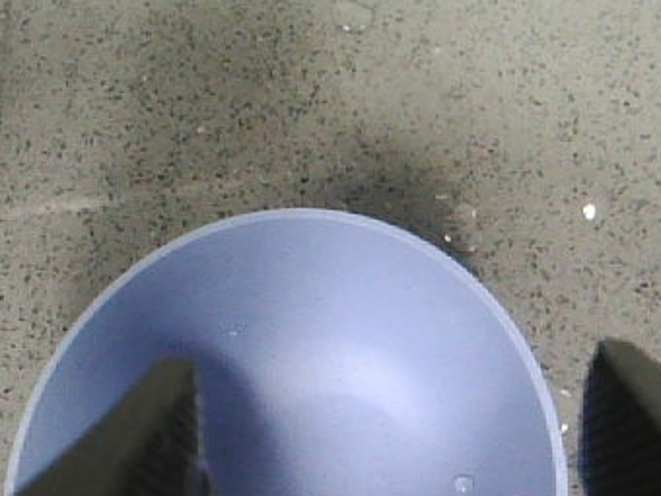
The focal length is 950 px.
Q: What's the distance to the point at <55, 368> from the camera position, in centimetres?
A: 27.6 cm
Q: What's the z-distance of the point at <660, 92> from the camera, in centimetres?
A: 34.2 cm
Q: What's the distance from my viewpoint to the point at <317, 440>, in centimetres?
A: 31.6 cm
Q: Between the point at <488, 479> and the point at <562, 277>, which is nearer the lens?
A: the point at <488, 479>
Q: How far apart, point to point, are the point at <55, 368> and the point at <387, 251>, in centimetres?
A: 9.8 cm
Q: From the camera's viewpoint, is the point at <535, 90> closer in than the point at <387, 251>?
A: no
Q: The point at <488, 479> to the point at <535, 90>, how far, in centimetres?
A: 14.9 cm
